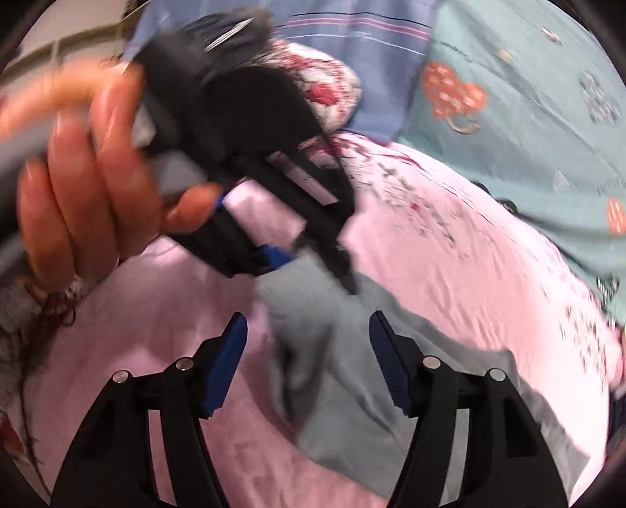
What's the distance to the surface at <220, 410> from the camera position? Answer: 13.2 centimetres
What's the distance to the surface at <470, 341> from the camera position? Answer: 20.8 centimetres
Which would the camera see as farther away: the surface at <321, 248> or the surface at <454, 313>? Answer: the surface at <454, 313>
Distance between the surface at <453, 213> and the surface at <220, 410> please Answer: 45.6 centimetres
